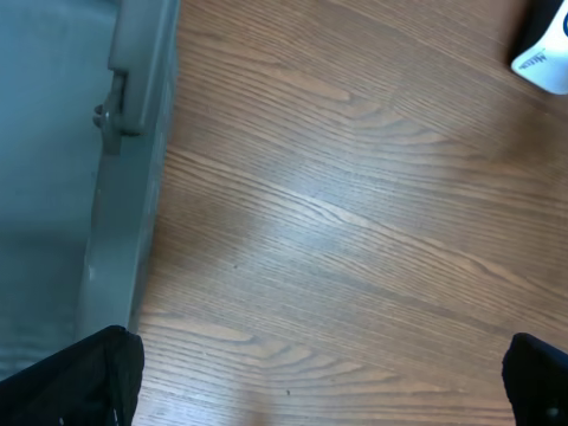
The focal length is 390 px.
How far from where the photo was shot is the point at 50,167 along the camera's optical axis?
1.252 feet

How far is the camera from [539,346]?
0.078 meters

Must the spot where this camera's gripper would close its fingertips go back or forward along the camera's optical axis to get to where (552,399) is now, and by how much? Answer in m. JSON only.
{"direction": "back", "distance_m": 0.022}

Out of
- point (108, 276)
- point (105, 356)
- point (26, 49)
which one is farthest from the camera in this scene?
point (26, 49)

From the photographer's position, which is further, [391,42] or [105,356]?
[391,42]

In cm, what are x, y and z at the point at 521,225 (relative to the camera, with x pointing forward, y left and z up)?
(45.4, -29.7, -1.6)

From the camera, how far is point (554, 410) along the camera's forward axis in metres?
0.073

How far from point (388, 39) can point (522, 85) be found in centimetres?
18.1

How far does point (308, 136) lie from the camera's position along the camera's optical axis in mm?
417

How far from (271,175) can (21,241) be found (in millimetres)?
243

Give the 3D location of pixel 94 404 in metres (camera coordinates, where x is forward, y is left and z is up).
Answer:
(0.087, 0.041, -0.041)

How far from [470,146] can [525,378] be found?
0.414m

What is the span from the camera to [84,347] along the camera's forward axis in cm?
8.3

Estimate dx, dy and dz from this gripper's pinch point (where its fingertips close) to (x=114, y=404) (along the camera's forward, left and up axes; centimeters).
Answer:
(-0.2, 4.7, -1.0)

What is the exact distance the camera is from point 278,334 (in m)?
0.423

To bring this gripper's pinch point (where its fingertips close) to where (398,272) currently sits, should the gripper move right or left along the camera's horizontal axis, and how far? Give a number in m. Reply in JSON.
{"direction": "right", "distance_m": 0.125}

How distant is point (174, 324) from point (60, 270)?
119 millimetres

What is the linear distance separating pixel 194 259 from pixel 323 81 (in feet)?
0.771

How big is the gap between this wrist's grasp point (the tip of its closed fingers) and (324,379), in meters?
0.373

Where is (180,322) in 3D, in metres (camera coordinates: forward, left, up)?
(0.410, 0.106, -0.114)

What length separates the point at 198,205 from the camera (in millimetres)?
406

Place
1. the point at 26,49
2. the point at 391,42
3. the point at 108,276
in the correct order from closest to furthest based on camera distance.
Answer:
the point at 108,276
the point at 26,49
the point at 391,42

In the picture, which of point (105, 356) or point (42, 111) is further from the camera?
point (42, 111)

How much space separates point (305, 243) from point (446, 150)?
0.199m

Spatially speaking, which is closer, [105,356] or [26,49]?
[105,356]

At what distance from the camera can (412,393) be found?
0.446m

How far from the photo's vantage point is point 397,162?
430 mm
